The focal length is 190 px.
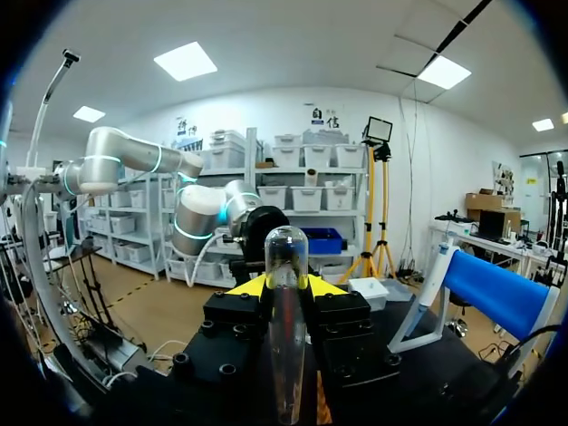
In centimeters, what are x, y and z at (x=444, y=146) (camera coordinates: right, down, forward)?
(250.1, -101.9, 206.2)

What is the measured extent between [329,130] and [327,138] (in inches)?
4.12

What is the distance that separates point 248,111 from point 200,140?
792mm

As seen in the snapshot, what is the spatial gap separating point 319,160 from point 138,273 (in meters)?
2.942

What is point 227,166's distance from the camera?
1.889 m

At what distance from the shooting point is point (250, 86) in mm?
2218

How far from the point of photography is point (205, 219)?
15.32 inches

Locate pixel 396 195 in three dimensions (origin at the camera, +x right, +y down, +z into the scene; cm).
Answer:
(148.4, -22.5, 221.3)

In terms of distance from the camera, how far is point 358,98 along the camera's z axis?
2153 mm

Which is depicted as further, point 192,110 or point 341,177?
point 192,110

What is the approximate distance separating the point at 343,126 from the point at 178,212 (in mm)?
2369

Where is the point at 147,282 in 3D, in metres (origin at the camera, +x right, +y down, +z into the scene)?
(-1.829, 0.939, 1.953)

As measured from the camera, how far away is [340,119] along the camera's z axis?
2210 mm

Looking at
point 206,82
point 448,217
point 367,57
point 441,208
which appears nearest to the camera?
point 367,57

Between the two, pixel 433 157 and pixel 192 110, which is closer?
pixel 433 157

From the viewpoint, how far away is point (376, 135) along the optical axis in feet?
4.902

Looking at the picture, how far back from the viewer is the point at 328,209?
5.985ft

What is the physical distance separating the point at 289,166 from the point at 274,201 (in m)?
0.388

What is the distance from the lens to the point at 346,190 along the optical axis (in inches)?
68.85

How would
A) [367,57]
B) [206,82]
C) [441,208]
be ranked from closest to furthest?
[367,57] → [206,82] → [441,208]

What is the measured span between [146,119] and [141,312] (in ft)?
10.214

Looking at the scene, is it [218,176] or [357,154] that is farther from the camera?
[218,176]

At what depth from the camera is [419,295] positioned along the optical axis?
0.291 m
